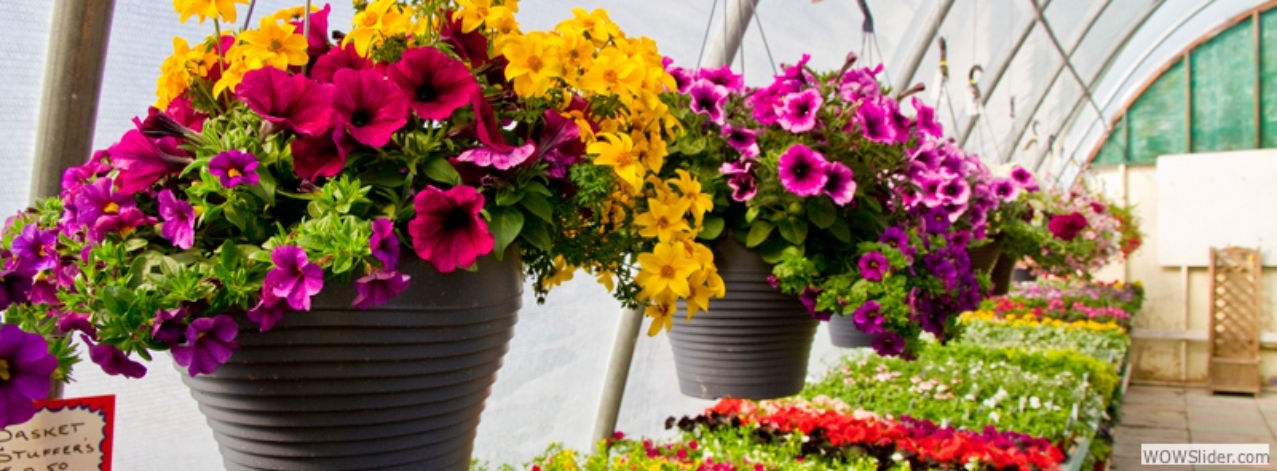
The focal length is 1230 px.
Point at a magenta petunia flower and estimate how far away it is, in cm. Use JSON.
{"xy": [433, 82], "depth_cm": 115.5}
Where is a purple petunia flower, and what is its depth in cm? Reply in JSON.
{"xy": [367, 106], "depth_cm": 112.8}
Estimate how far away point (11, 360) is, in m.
1.005
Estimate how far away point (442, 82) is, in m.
1.155
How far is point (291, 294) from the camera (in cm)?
104.7
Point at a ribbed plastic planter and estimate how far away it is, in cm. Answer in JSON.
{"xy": [743, 336], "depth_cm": 183.4}
